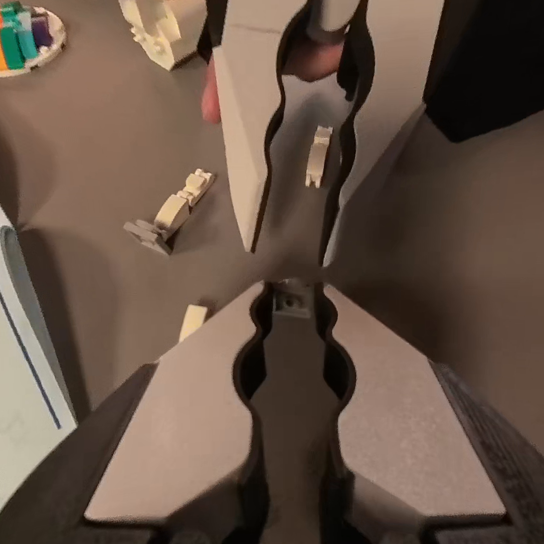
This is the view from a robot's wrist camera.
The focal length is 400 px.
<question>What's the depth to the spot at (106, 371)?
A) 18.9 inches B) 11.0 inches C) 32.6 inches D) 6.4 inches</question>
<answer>D) 6.4 inches</answer>
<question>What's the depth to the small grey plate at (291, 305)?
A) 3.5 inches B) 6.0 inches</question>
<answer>B) 6.0 inches</answer>
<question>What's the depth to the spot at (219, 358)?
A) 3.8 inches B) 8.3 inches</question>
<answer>A) 3.8 inches</answer>
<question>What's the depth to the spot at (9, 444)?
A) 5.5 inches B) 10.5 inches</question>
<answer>A) 5.5 inches</answer>
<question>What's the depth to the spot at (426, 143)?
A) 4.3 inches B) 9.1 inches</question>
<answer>B) 9.1 inches</answer>
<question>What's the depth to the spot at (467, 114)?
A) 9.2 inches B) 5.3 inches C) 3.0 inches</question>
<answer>A) 9.2 inches</answer>
